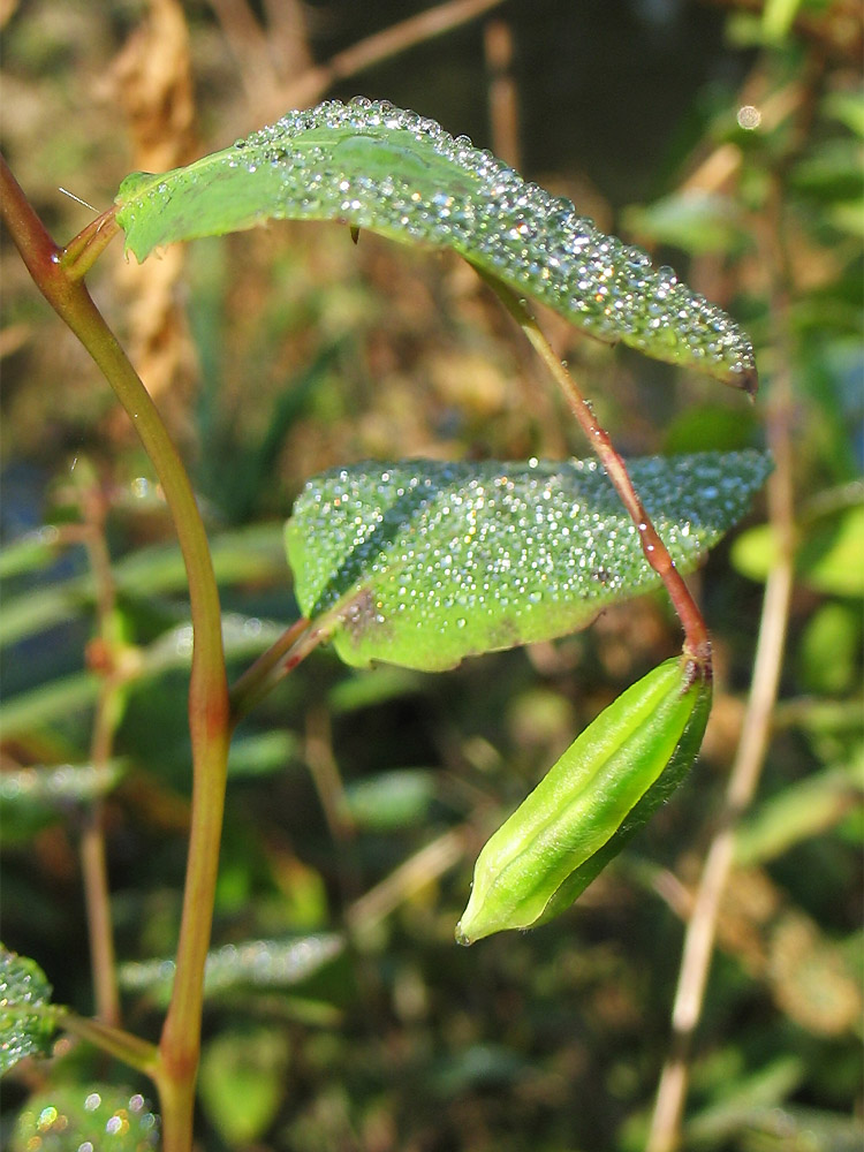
depth of the green seed pod @ [590, 803] (mm): 98
the green seed pod @ [590, 803] real width (mm): 6
longest side of the reddish green stem @ [619, 483] (mm): 26
approx. length of the green seed pod @ [590, 803] (mm): 21
the upper leaf with dew drops @ [439, 213] camera depth (mm): 89
